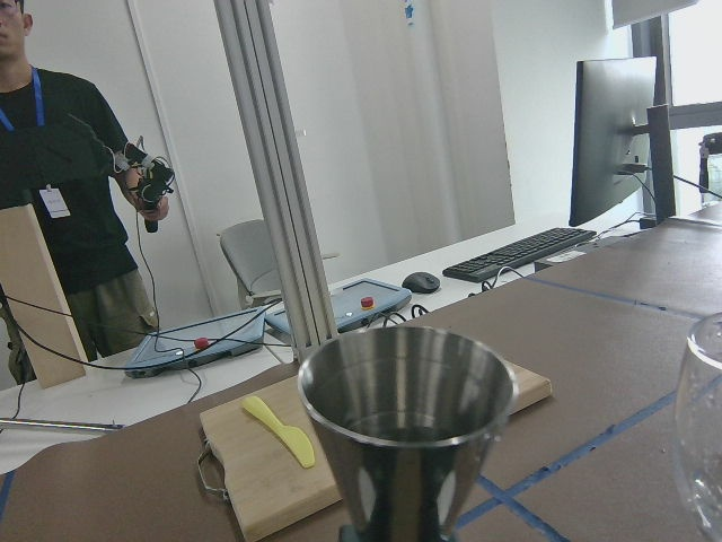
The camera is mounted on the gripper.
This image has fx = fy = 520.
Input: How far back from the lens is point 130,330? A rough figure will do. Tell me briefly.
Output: Maybe 1576 millimetres.
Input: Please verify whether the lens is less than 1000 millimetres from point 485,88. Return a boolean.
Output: false
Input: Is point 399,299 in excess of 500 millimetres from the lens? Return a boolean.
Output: true
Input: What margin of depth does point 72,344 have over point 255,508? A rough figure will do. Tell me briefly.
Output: It's 723 millimetres farther away.
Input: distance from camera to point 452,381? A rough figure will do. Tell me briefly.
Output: About 186 millimetres.
